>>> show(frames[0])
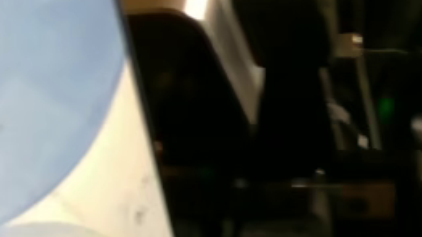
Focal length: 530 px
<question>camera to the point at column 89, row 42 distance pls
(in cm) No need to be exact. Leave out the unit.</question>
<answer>7</answer>
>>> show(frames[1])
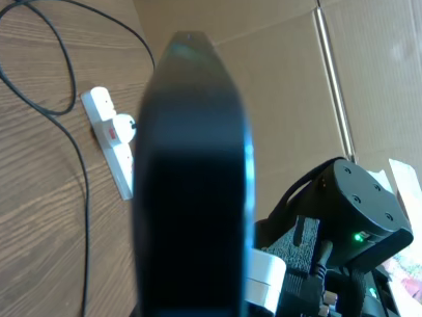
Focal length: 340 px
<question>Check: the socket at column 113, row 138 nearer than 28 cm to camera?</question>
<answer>No.</answer>
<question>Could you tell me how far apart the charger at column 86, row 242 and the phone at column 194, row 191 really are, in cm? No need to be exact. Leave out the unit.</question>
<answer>49</answer>
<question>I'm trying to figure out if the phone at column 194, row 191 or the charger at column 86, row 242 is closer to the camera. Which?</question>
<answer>phone</answer>
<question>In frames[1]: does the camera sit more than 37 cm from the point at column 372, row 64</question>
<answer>Yes.</answer>
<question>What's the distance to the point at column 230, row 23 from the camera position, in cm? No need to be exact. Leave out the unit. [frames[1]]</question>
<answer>88</answer>
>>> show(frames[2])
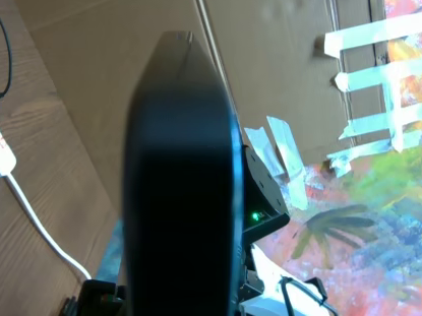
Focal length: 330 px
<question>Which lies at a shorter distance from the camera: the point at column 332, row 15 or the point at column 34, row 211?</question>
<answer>point at column 34, row 211</answer>
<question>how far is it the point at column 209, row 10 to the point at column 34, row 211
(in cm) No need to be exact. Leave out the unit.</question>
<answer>62</answer>
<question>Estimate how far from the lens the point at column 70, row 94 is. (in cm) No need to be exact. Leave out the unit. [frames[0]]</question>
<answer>6</answer>
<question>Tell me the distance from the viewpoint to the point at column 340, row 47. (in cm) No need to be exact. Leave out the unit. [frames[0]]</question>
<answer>12</answer>
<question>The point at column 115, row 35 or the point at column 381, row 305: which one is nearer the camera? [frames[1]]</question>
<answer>point at column 381, row 305</answer>
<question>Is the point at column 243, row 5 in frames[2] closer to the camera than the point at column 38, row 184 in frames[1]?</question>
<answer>No.</answer>
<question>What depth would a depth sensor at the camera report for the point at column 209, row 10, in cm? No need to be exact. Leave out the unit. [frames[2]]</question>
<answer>83</answer>
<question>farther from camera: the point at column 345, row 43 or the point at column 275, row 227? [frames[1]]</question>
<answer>point at column 345, row 43</answer>
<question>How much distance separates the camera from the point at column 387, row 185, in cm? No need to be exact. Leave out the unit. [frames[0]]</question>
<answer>13</answer>
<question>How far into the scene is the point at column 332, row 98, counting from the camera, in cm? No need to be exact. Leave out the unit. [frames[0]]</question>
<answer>13</answer>
